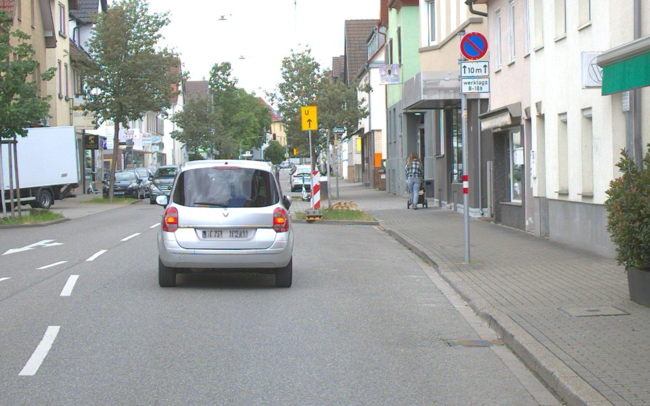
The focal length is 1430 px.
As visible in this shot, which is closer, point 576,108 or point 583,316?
point 583,316

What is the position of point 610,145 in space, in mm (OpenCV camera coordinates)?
(4111, -824, 20596)

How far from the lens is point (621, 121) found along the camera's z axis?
1986cm

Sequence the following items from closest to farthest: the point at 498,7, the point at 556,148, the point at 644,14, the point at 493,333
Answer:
the point at 493,333
the point at 644,14
the point at 556,148
the point at 498,7

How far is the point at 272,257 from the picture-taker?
16711 mm

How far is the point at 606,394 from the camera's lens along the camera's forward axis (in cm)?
909

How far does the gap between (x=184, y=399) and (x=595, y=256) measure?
12610 millimetres

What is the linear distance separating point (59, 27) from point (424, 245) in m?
43.0

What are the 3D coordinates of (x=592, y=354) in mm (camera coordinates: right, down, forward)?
(2022, 1138, 10840)

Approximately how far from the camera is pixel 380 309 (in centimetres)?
1517

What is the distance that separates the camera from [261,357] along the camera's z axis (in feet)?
37.2

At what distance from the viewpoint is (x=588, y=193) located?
2235 cm

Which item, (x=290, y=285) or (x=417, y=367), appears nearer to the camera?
(x=417, y=367)

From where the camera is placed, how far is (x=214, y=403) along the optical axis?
30.0 feet

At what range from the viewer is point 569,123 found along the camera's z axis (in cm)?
2366

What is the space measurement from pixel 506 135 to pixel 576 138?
8868 millimetres

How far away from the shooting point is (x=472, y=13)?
38.0 metres

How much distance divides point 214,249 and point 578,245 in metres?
8.30

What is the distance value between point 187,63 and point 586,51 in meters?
40.9

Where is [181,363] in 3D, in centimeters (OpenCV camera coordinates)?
(-110, 122, 1094)

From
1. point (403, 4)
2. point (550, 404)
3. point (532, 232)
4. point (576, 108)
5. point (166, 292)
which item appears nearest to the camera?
point (550, 404)

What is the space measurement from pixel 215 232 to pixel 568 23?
9.41 metres

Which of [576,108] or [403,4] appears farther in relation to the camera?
[403,4]
